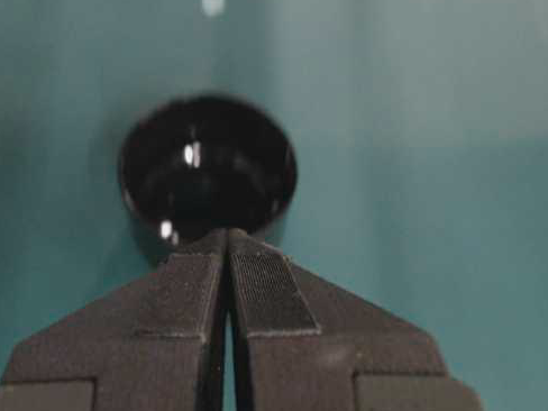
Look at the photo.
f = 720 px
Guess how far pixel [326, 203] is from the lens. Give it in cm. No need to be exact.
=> Around 35 cm.
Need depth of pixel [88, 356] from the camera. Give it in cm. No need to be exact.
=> 9 cm or so.
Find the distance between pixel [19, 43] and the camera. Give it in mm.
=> I'd say 379 mm.
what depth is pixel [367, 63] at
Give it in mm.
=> About 394 mm from the camera.
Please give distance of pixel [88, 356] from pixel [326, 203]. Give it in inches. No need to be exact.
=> My estimate is 11 in.
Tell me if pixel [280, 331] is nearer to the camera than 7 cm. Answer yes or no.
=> No
